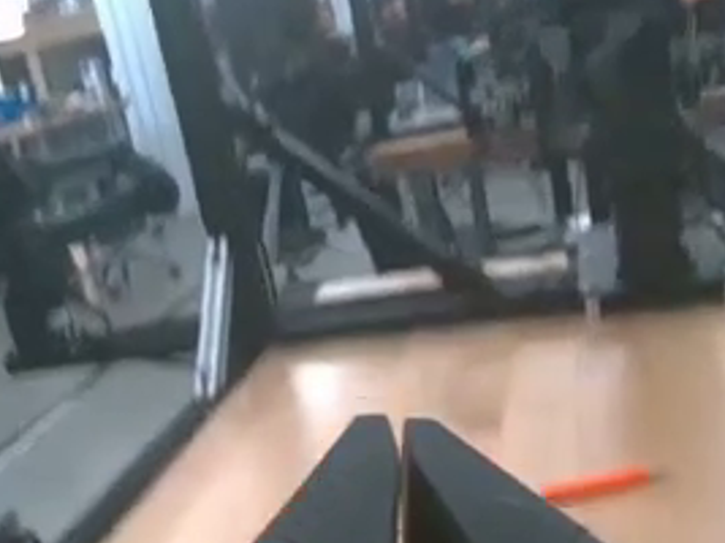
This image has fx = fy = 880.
1. Which one is farther, camera-wise: pixel <416, 479> or pixel <615, 297>?
Pixel <615, 297>
2. Which one is farther, camera-wise: pixel <473, 473> or pixel <476, 297>?
Pixel <476, 297>
3. Which one is farther, camera-wise: pixel <563, 275> or pixel <650, 414>?
Pixel <563, 275>
4. From this vantage point, how far off is pixel <264, 131> (millimetres)?
738mm
5. Measure how far pixel <476, 297> and pixel <416, 479> are from each other. (in millimetres)
688mm
